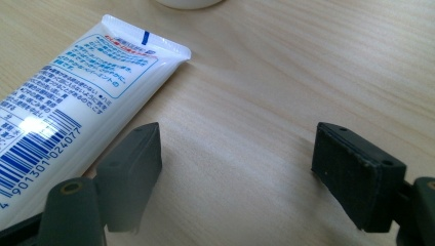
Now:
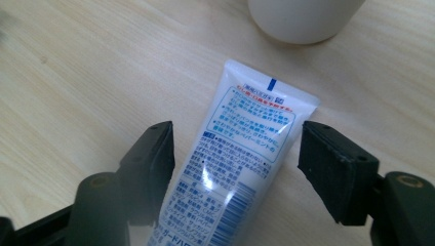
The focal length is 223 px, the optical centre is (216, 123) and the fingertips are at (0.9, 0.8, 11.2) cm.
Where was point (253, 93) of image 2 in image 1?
[123, 45]
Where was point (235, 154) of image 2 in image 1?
[65, 83]
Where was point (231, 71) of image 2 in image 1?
[106, 25]
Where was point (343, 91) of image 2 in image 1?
[223, 50]
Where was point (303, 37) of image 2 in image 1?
[187, 1]
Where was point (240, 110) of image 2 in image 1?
[97, 52]
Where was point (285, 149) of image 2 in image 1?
[138, 88]
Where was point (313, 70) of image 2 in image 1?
[196, 31]
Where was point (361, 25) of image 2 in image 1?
out of view
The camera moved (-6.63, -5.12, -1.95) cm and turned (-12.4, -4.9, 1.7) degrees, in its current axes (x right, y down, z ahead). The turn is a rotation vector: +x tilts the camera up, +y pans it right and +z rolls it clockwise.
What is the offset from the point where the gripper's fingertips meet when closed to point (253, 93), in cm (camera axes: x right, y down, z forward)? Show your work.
In image 1: (123, 45)
Lens distortion: small
Without the rotation = (123, 45) rotated by (12.4, 4.9, -1.7) degrees = (133, -8)
Parallax in x = 133 - 253 = -120 px
Pixels from centre = 133 - 216 = -83 px
Depth = (focal length · move right - pixels from centre · move ahead) / parallax = (223 · (-6.63) - (-83) · (-1.95)) / (-120) = (-1478.49 - 161.85) / (-120) = -1640.34 / (-120) = 13.7 cm
Right of the camera = (x - centre x) · depth / focal length = (253 - 216) · 13.7 / 223 = 2.3 cm
Down from the camera = (y - centre y) · depth / focal length = (93 - 123) · 13.7 / 223 = -1.8 cm
From the fingertips = (right, down, depth) - fingertips = (2.3, -1.8, 13.7) - (0.9, 0.8, 11.2) = (1.4, -2.6, 2.5) cm
Would the fingertips close on that exact spot? no
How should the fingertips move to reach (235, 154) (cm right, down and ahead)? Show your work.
In image 1: (65, 83)
Lens distortion: small
Without the rotation = (65, 83) rotated by (12.4, 4.9, -1.7) degrees = (81, 38)
Parallax in x = 81 - 235 = -154 px
Pixels from centre = 81 - 216 = -135 px
Depth = (focal length · move right - pixels from centre · move ahead) / parallax = (223 · (-6.63) - (-135) · (-1.95)) / (-154) = (-1478.49 - 263.25) / (-154) = -1741.74 / (-154) = 11.3 cm
Right of the camera = (x - centre x) · depth / focal length = (235 - 216) · 11.3 / 223 = 1.0 cm
Down from the camera = (y - centre y) · depth / focal length = (154 - 123) · 11.3 / 223 = 1.6 cm
From the fingertips = (right, down, depth) - fingertips = (1.0, 1.6, 11.3) - (0.9, 0.8, 11.2) = (0.1, 0.8, 0.1) cm
Would the fingertips close on that exact spot? yes
